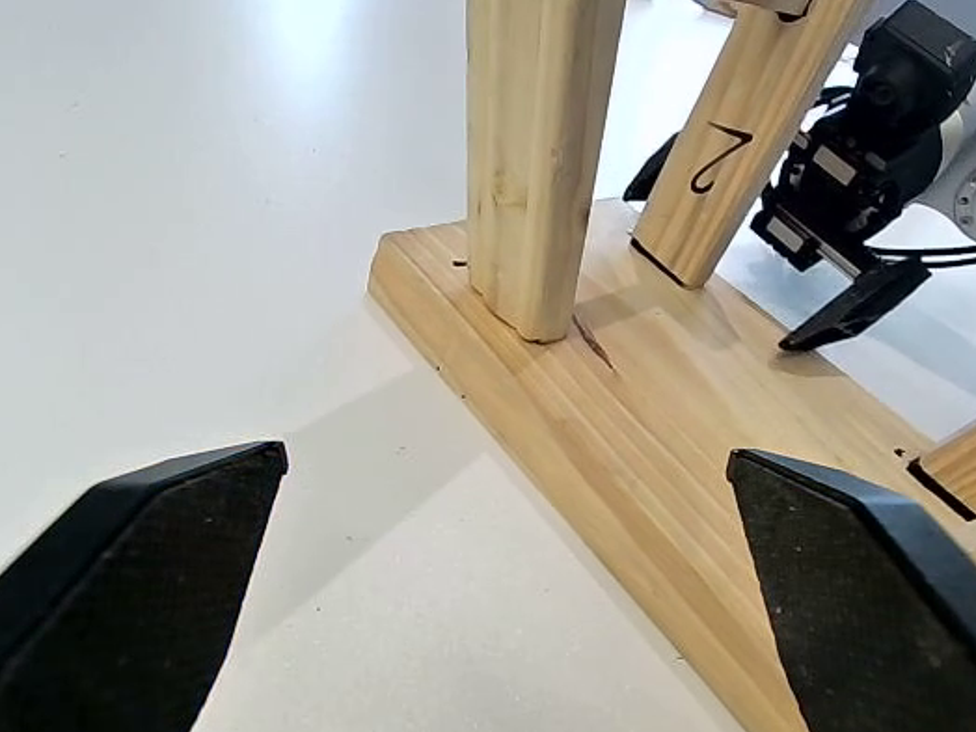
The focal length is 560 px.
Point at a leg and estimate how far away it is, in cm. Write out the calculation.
Pixel: (772, 69)
Edges: (719, 62), (804, 112)
Size in the image = √((804 - 719)² + (112 - 62)²) = 99 px
True size ≈ 3.7 cm
Distance = focal length × true size / size in the image = 560 × 3.7 / 99 = 20.9 cm
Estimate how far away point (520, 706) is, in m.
0.14
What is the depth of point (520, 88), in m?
0.15
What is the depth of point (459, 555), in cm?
16.0
